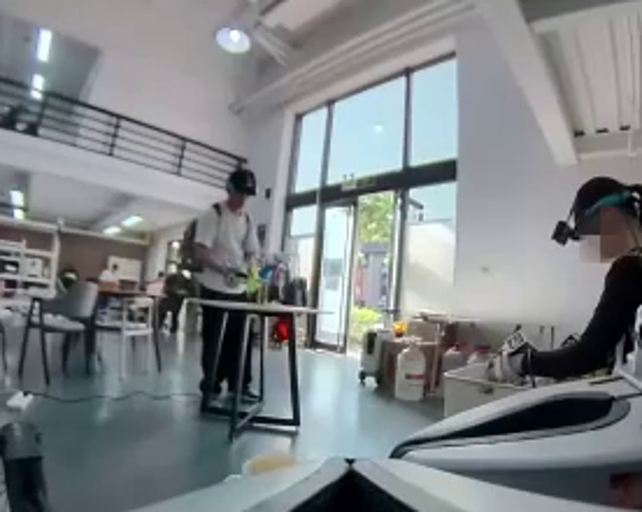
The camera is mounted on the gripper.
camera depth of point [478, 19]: 3.89 m
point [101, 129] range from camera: 5.30 m
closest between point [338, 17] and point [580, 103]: point [580, 103]
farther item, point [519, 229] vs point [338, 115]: point [338, 115]
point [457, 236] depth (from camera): 3.78 m
